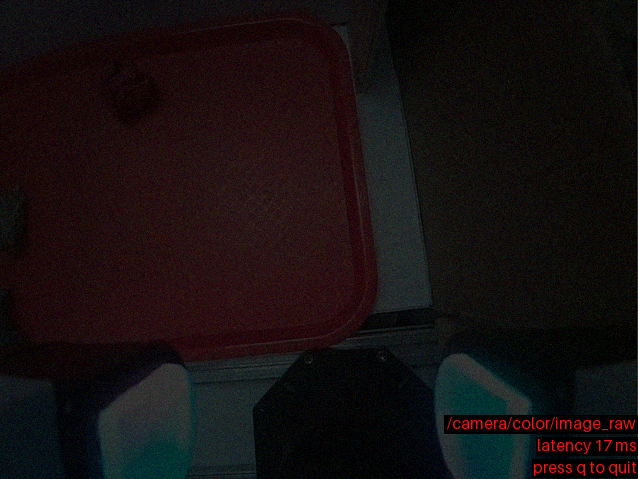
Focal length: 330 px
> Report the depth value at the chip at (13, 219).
Approx. 30.3 centimeters.
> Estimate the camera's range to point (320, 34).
Approx. 31.2 centimeters.
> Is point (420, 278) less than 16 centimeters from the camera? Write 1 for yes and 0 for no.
0
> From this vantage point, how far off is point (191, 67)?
Approx. 32.7 centimeters.
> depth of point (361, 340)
Approx. 30.1 centimeters.
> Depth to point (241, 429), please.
Approx. 29.6 centimeters.
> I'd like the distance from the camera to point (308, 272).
Approx. 31.0 centimeters.
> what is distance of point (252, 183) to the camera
Approx. 31.7 centimeters.
